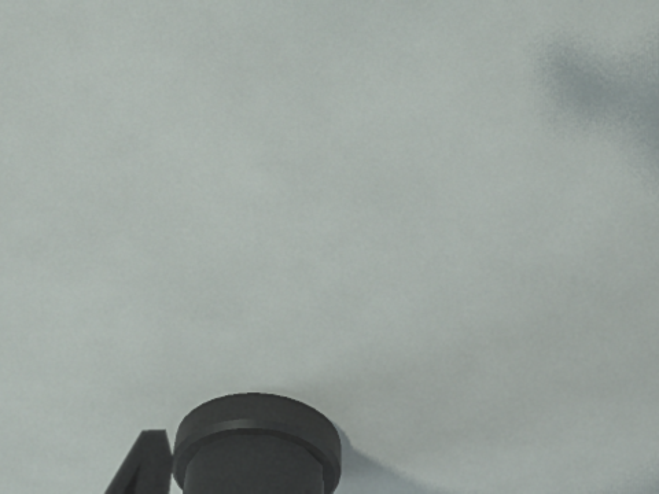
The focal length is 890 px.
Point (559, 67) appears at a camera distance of 0.333 meters.
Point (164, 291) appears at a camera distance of 0.413 meters.
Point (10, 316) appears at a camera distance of 0.426 meters.
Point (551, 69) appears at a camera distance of 0.334 meters.
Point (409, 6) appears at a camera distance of 0.318 meters.
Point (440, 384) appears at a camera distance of 0.453 meters.
